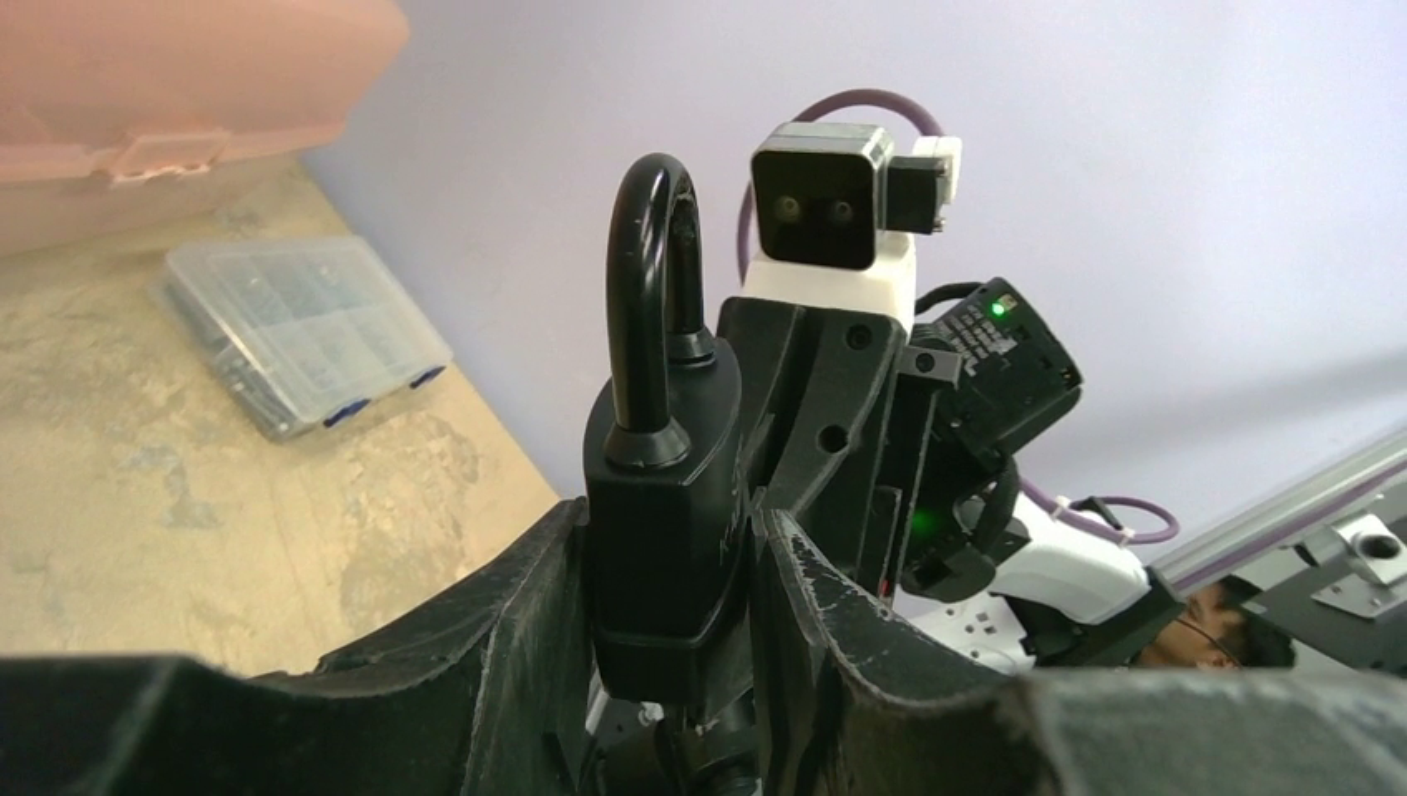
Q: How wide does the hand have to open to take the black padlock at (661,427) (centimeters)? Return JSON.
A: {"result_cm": 2.5}
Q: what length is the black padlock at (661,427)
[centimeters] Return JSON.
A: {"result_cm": 9.3}
